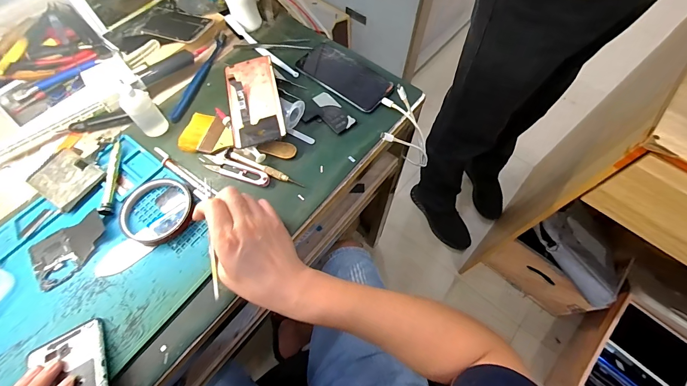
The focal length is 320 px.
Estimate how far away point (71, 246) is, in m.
0.374
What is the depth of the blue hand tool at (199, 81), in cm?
50.6
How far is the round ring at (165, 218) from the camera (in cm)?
40.0
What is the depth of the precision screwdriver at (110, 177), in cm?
42.0
